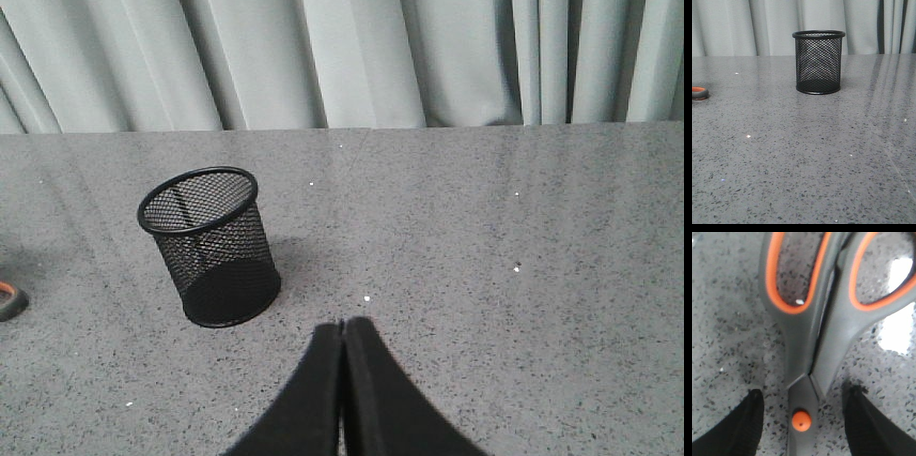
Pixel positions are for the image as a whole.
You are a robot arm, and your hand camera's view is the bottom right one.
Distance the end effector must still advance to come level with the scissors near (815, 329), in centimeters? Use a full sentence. Ignoring sideways offset, the scissors near (815, 329) is ahead of the fingertips along the gripper's pointing direction by 1.4 centimeters.
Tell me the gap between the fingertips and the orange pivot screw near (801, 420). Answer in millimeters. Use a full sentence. From the fingertips, the distance to the orange pivot screw near (801, 420) comes to 12 millimeters.
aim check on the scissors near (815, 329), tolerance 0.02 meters No.
